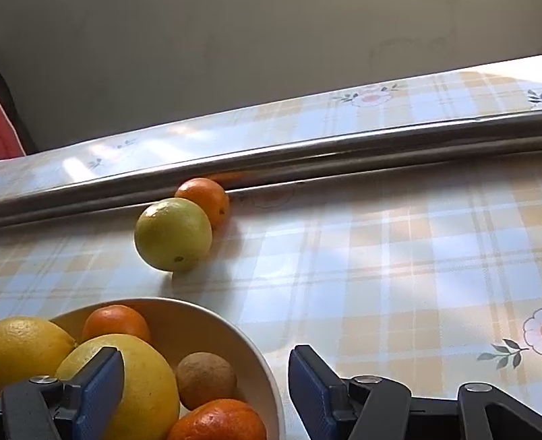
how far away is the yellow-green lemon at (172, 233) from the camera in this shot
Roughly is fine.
About 30 centimeters.

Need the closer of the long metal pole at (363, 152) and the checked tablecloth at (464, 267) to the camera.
The checked tablecloth.

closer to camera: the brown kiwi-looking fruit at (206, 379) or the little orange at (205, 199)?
The brown kiwi-looking fruit.

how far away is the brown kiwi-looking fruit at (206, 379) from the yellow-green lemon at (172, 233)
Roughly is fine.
About 11 centimeters.

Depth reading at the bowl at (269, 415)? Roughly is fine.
About 19 centimeters.

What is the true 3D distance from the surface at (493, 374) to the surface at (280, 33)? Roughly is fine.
About 136 centimeters.

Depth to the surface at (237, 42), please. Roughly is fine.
About 145 centimeters.

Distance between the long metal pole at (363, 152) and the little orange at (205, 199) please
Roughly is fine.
About 11 centimeters.

